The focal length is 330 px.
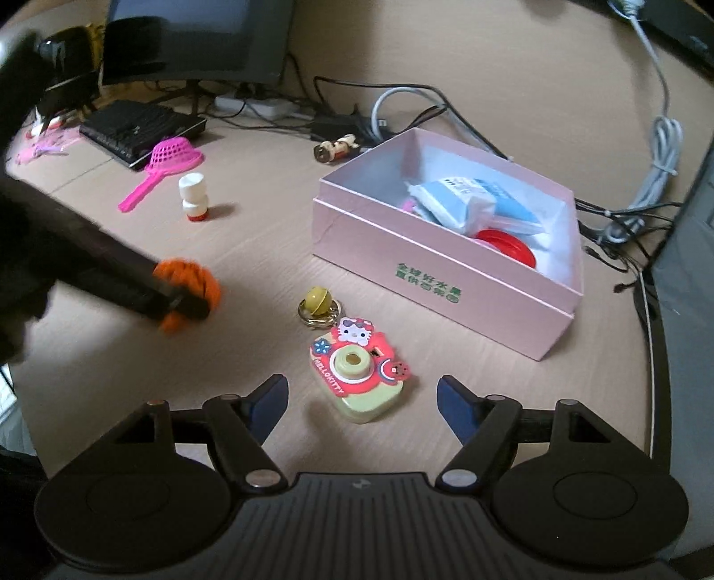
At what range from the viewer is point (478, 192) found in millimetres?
276

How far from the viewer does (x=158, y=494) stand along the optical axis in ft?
0.157

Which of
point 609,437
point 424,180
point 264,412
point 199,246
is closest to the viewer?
point 609,437

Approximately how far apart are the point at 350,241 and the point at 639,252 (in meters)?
0.368

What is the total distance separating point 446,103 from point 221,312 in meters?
0.383

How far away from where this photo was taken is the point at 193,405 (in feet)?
0.528

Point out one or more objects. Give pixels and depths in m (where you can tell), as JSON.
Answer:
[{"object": "keyboard", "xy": [133, 125], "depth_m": 0.379}, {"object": "white bottle", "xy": [192, 196], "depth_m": 0.259}, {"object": "pink brush", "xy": [172, 156], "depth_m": 0.337}, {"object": "pink box", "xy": [424, 277], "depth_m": 0.221}, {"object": "yellow bell keyring", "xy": [318, 304]}, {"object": "red disc", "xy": [504, 248]}]

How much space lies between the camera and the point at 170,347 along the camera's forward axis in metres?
0.184

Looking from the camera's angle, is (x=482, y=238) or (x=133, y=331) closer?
(x=133, y=331)

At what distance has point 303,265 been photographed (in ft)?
0.811

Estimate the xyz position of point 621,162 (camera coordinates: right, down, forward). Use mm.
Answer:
(327, -175, 288)

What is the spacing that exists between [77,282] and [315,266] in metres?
0.169

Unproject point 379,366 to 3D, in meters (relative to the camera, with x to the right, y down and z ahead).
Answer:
(0.014, 0.031, 0.174)

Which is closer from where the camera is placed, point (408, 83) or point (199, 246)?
point (199, 246)

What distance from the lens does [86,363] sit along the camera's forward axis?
163mm

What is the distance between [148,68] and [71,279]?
631mm

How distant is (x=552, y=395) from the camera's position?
0.625ft

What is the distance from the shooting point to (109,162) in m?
0.360
